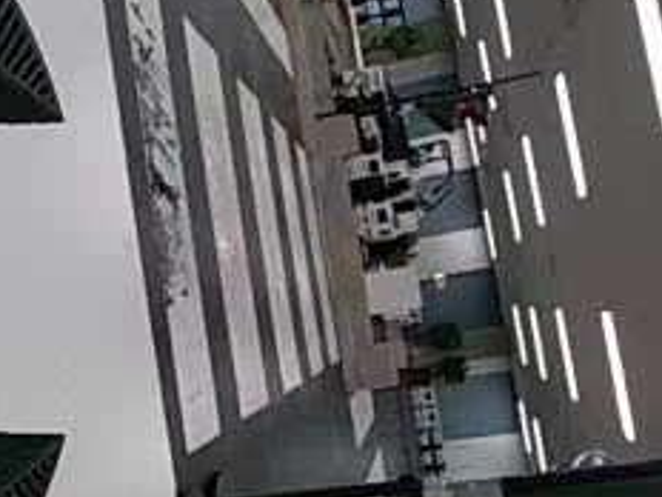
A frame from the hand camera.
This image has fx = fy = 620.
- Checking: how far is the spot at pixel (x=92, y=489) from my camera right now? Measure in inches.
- 21.8 inches
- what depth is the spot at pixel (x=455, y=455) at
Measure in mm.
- 13887 millimeters
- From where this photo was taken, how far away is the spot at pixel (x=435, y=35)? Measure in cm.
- 1362.1 centimeters
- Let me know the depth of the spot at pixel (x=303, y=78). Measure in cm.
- 692.8 centimeters
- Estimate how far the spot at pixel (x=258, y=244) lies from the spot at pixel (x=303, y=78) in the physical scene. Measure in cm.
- 335.1 centimeters
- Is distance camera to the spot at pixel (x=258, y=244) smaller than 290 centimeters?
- no
